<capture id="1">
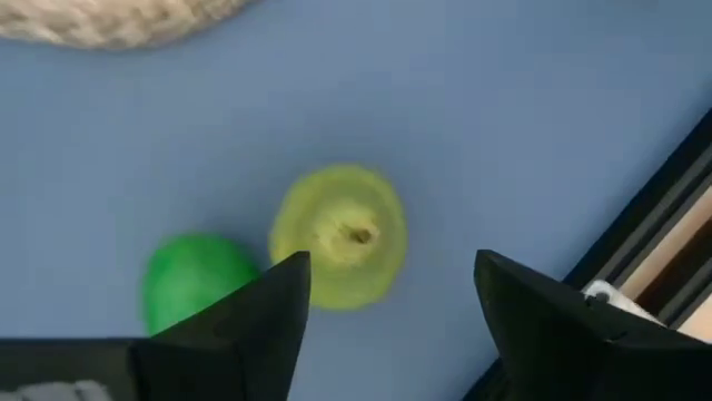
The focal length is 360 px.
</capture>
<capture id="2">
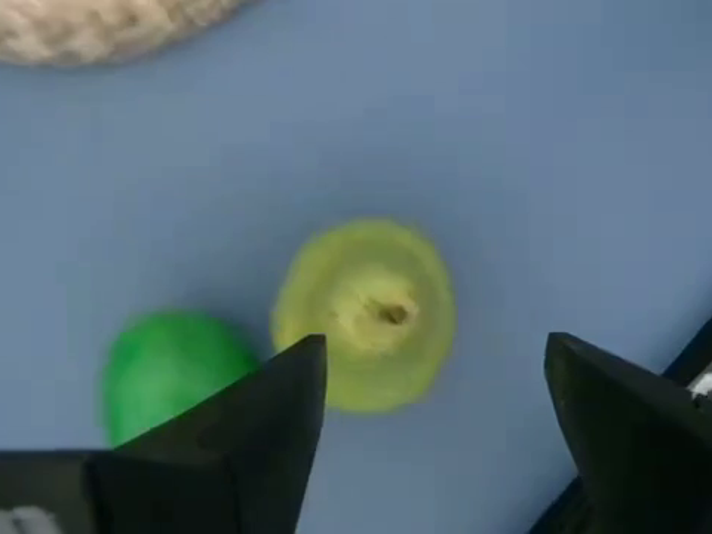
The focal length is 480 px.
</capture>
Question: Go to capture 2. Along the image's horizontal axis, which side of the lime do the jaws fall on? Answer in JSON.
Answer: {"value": "right"}

